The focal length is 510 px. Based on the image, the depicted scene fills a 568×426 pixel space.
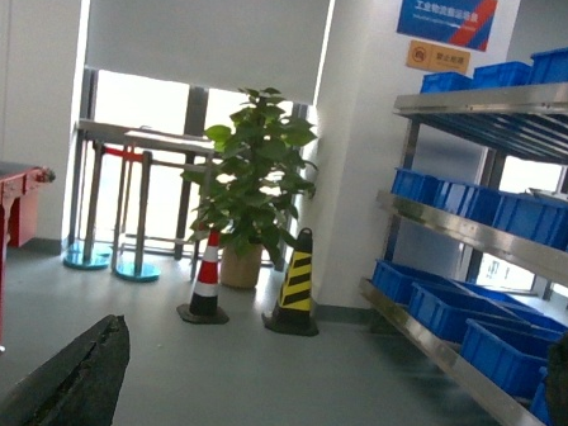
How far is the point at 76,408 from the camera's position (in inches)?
3.03

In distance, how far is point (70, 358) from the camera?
0.272 feet

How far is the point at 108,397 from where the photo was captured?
8.9 centimetres

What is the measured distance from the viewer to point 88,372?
0.261 ft

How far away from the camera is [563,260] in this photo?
5.526 feet

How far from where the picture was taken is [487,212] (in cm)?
222.8

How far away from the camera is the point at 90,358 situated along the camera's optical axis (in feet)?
0.268

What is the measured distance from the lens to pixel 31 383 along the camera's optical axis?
0.075m

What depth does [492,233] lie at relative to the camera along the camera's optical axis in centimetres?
208.8

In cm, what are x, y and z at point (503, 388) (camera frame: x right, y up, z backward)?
(82.4, -65.9, -187.4)
